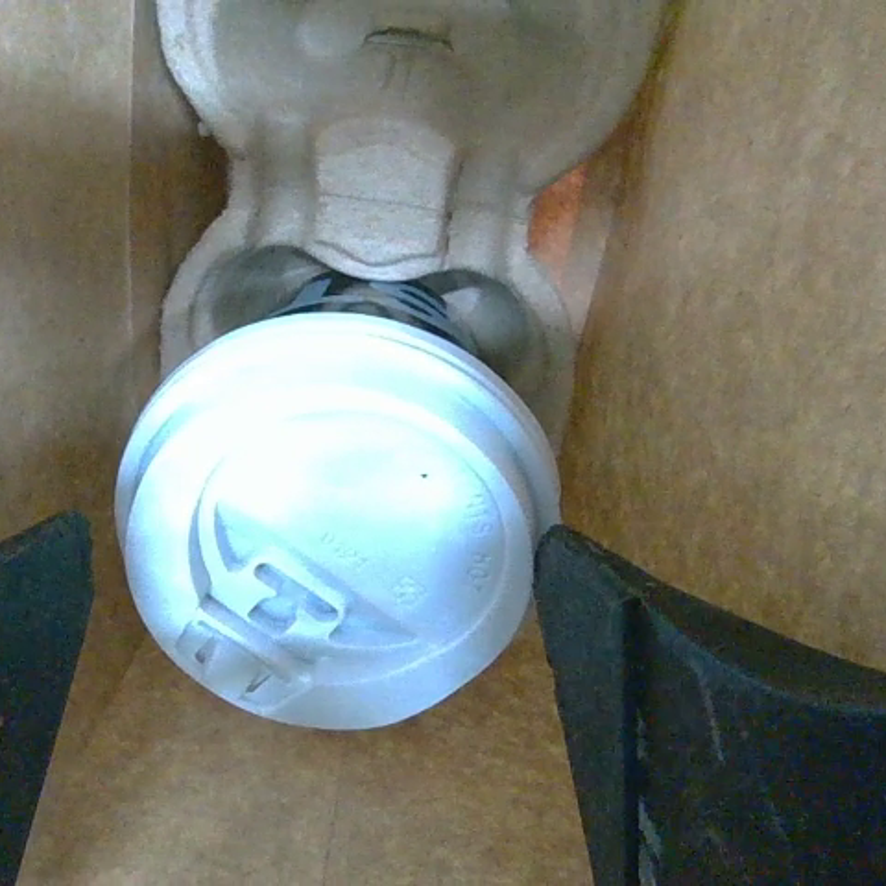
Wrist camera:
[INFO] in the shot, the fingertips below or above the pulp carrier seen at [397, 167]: Below
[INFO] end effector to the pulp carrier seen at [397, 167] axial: 9.0 cm
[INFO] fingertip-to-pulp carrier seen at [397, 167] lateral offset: Right by 1.9 cm
